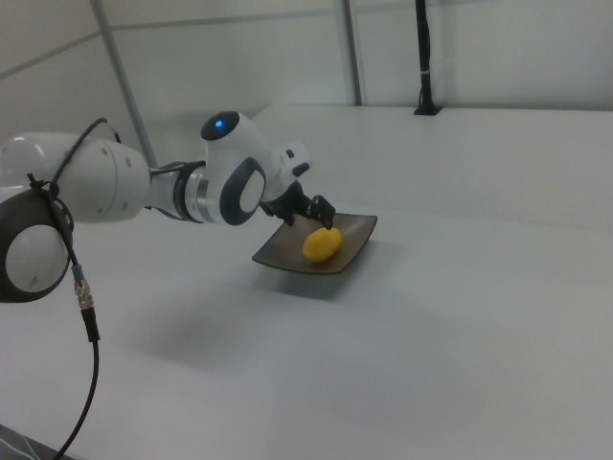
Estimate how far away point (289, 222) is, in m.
1.20
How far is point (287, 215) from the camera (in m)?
1.19
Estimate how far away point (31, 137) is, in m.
0.65
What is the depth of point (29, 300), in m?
0.58
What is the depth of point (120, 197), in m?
0.71
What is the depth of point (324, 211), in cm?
109.0
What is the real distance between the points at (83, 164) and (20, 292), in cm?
17.2
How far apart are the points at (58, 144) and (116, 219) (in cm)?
12.2
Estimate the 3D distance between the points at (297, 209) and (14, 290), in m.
0.61
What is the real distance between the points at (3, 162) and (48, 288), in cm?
15.7
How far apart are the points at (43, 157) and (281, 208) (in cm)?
49.7
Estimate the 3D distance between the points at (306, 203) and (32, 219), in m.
0.59
